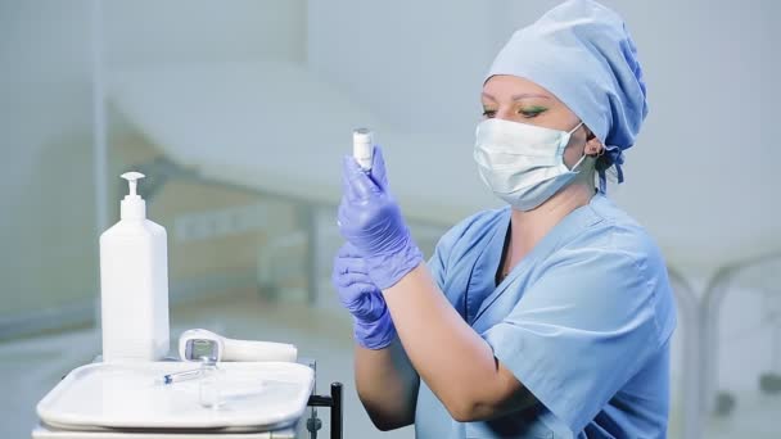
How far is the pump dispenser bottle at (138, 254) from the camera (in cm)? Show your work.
Edge pixels: (131, 171), (136, 360)
Actual size ≈ 24.6 cm
Size in the image = √((136 - 131)² + (360 - 171)²) = 189 px
Focal length ≈ 1880 px
Depth = focal length × actual size / size in the image = 1880 × 24.6 / 189 = 244.7 cm
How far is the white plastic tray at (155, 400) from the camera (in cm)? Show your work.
Edge pixels: (40, 400), (309, 400)
Actual size ≈ 32.9 cm
Size in the image = 309 - 40 = 269 px
Depth = focal length × actual size / size in the image = 1880 × 32.9 / 269 = 229.9 cm
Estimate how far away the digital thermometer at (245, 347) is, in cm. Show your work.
Edge pixels: (178, 344), (295, 346)
Actual size ≈ 15.4 cm
Size in the image = √((295 - 178)² + (346 - 344)²) = 117 px
Depth = focal length × actual size / size in the image = 1880 × 15.4 / 117 = 247.5 cm
